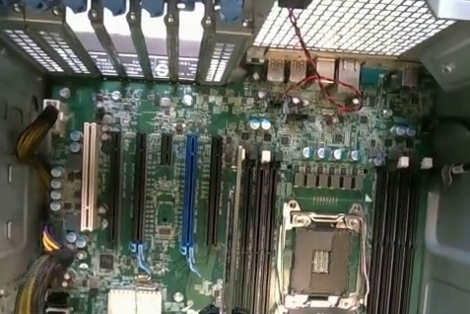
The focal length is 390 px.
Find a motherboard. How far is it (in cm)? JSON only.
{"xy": [197, 196], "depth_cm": 32.5}
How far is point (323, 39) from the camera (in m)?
0.264
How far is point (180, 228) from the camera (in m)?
0.327
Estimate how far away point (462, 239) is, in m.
0.296
